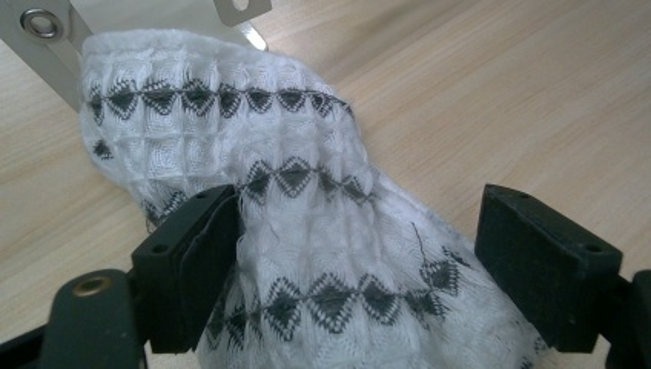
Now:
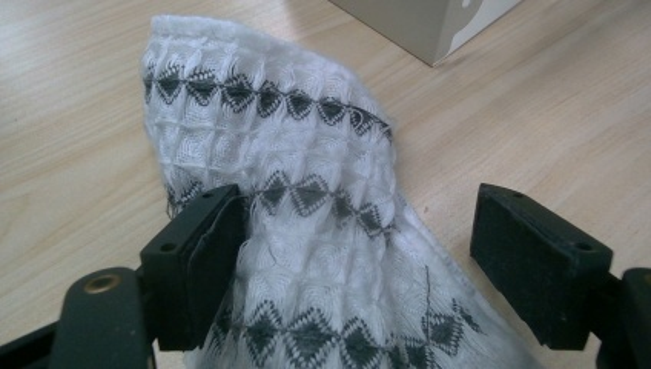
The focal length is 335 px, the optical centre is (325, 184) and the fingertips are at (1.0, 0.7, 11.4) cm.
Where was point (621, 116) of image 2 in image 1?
[583, 111]
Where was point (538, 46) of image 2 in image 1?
[504, 45]
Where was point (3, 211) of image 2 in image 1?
out of view
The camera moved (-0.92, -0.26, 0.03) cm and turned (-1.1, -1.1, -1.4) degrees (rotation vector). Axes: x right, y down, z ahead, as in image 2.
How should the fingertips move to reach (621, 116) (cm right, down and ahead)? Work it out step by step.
Match in image 1: (583, 111)
Lens distortion: small
Corrected for the turn = (583, 111) rotated by (1.1, 1.1, 1.4) degrees = (596, 110)
Shift in x = 596 - 621 = -25 px
Pixels from centre = 596 - 325 = 271 px
Depth = (focal length · move right - pixels from centre · move ahead) / shift = (335 · (-0.92) - 271 · 0.03) / (-25) = (-308.2 - 8.13) / (-25) = -316.33 / (-25) = 12.7 cm
Right of the camera = (x - centre x) · depth / focal length = (621 - 325) · 12.7 / 335 = 11.2 cm
Down from the camera = (y - centre y) · depth / focal length = (116 - 184) · 12.7 / 335 = -2.6 cm
From the fingertips = (right, down, depth) - fingertips = (11.2, -2.6, 12.7) - (1.0, 0.7, 11.4) = (10.2, -3.3, 1.3) cm
Is that point where the fingertips would close? no
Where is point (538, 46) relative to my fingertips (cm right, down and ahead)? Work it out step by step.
Match in image 1: (504, 45)
Lens distortion: small
Corrected for the turn = (504, 45) rotated by (1.1, 1.1, 1.4) degrees = (517, 40)
Shift in x = 517 - 538 = -21 px
Pixels from centre = 517 - 325 = 192 px
Depth = (focal length · move right - pixels from centre · move ahead) / shift = (335 · (-0.92) - 192 · 0.03) / (-21) = (-308.2 - 5.76) / (-21) = -313.96 / (-21) = 15.0 cm
Right of the camera = (x - centre x) · depth / focal length = (538 - 325) · 15.0 / 335 = 9.5 cm
Down from the camera = (y - centre y) · depth / focal length = (46 - 184) · 15.0 / 335 = -6.2 cm
From the fingertips = (right, down, depth) - fingertips = (9.5, -6.2, 15.0) - (1.0, 0.7, 11.4) = (8.5, -6.9, 3.6) cm
Is that point where the fingertips would close? no
